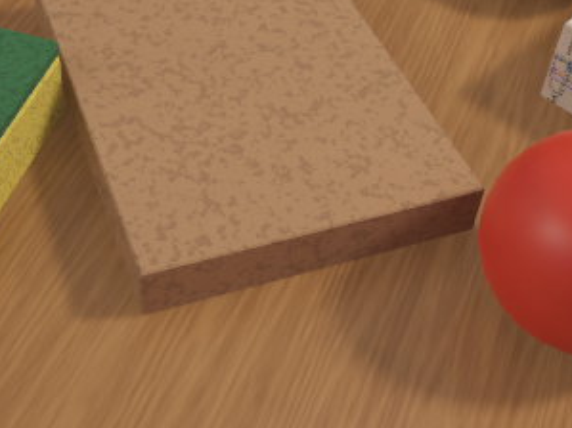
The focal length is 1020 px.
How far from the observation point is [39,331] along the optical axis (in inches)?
13.55

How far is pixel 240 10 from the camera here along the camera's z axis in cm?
43.0

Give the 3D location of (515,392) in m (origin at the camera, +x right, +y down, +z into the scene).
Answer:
(0.075, 0.058, 0.345)

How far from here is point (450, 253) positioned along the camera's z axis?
1.253 feet

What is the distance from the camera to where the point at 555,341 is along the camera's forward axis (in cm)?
33.1

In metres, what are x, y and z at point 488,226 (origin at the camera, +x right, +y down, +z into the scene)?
(0.065, 0.004, 0.336)

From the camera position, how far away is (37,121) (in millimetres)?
387

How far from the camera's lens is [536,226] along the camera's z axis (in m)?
0.32

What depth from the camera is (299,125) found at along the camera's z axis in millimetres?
386

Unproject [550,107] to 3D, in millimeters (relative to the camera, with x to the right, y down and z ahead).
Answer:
(112, -45, 439)

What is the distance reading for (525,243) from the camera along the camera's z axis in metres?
0.32

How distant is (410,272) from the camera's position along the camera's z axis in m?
0.37
